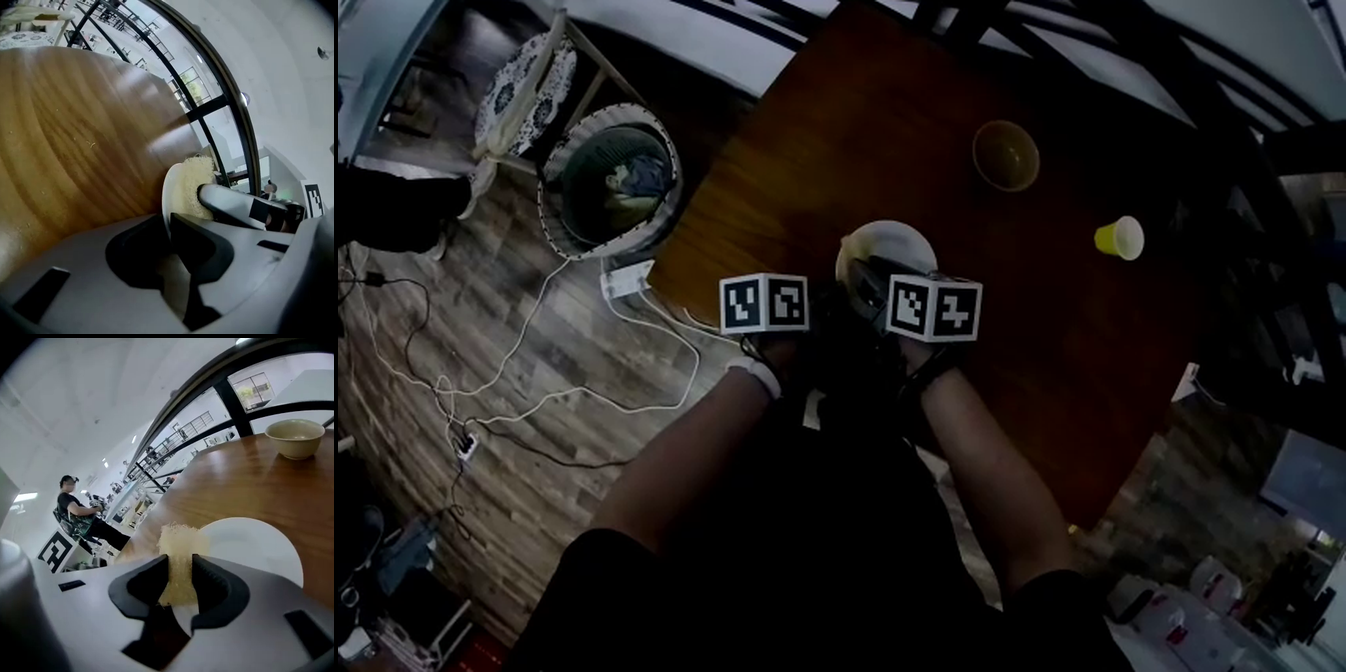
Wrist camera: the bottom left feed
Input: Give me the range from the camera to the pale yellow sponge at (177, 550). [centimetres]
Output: 10.4 centimetres
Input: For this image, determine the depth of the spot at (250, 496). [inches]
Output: 4.8 inches
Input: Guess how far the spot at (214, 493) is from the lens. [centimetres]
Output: 18.4 centimetres
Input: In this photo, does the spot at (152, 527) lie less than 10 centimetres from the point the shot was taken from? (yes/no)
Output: No
